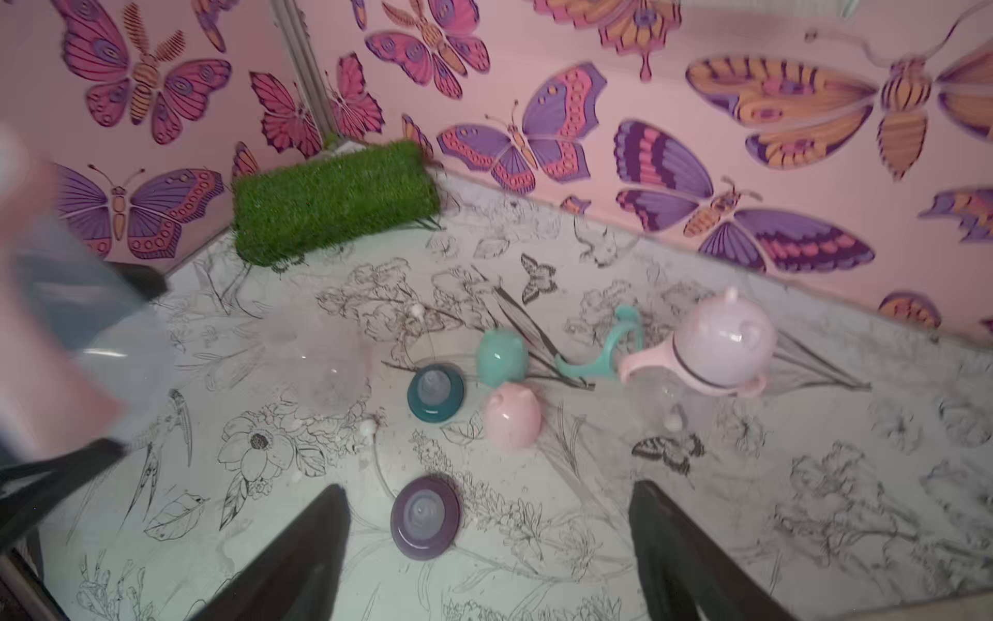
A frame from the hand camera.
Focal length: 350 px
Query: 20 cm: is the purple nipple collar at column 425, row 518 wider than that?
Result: No.
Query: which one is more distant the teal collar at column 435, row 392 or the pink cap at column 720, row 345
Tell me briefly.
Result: The teal collar lies farther out.
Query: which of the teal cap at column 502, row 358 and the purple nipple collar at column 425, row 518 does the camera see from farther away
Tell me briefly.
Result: I think the teal cap.
